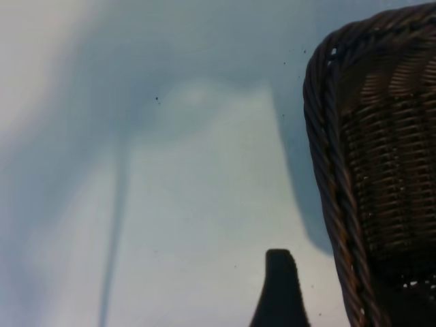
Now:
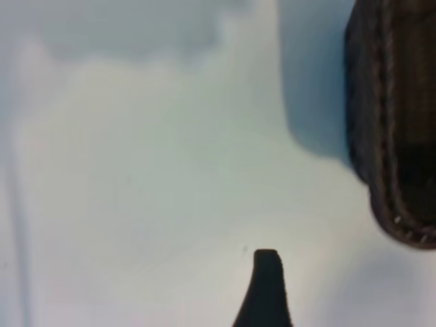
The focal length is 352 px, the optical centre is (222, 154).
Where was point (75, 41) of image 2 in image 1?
out of view
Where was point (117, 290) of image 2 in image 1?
[221, 181]
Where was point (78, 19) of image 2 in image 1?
out of view
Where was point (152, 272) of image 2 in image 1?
[259, 174]
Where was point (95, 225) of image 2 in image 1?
[222, 112]
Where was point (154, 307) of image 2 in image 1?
[251, 210]
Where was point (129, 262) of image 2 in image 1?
[241, 158]
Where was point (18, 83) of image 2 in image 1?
out of view
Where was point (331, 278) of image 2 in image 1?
out of view
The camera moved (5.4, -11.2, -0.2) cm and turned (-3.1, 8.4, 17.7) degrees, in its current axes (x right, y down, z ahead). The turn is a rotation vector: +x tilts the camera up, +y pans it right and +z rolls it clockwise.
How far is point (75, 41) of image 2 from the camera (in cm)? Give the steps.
In image 1: out of view, so can't triangulate
Estimated depth ≈ 31.1 cm
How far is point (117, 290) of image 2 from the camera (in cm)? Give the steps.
In image 1: (221, 181)
Lens distortion: small
Without the rotation = (221, 181) rotated by (3.1, -8.4, -17.7) degrees = (175, 169)
Disparity in y = 169 - 290 = -121 px
Pixels from centre = 169 - 154 = 15 px
Depth = (focal length × move down - pixels from centre × move ahead) / disparity = (352 × (-11.2) - 15 × (-0.2)) / (-121) = (-3942.4 - (-3)) / (-121) = -3939.4 / (-121) = 32.6 cm
